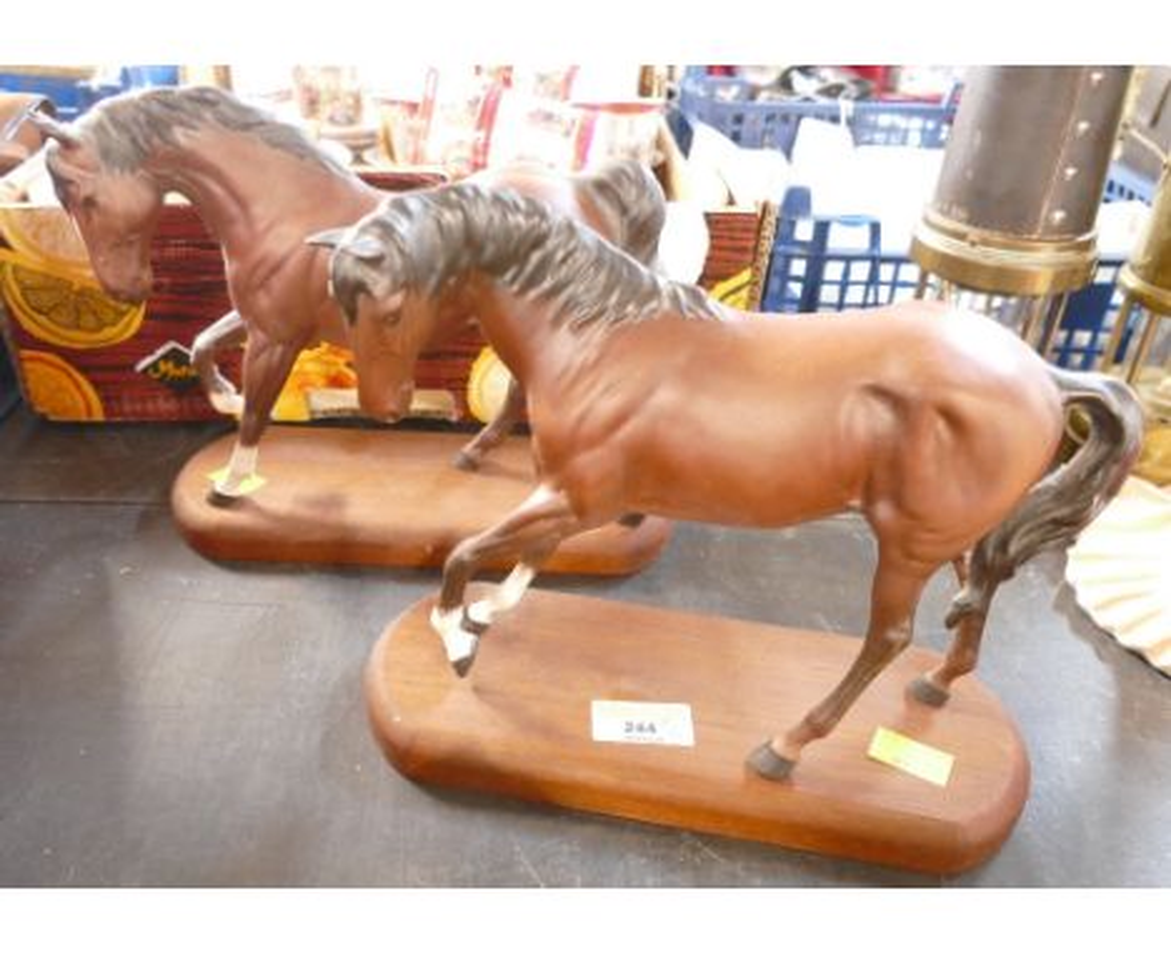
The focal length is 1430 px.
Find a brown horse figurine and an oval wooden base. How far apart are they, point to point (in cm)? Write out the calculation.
Brown horse figurine: at (739, 419), depth ≈ 45.1 cm
Oval wooden base: at (726, 717), depth ≈ 53.5 cm
Offset in the image plane ≈ 10.8 cm
Depth offset = 53.5 - 45.1 = 8.4 cm
Distance = sqrt(offset in the image plane^2 + depth offset^2) = sqrt(10.8^2 + 8.4^2) = 13.7 cm
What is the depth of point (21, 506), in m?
0.67
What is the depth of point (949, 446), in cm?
43.6
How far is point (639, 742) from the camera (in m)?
0.52
